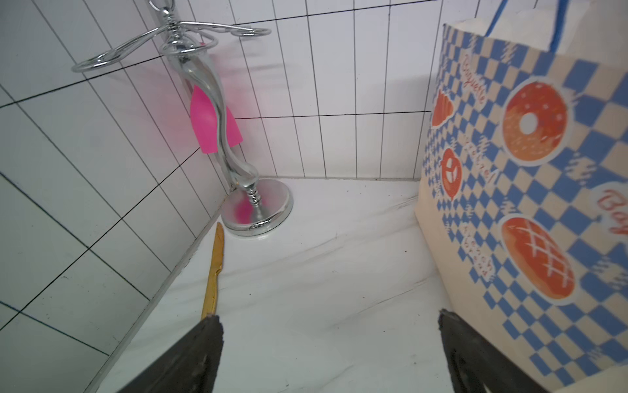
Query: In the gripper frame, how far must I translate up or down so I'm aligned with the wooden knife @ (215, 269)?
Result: down: 179 millimetres
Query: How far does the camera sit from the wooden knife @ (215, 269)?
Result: 368 millimetres
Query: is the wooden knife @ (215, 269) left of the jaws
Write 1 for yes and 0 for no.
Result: 1
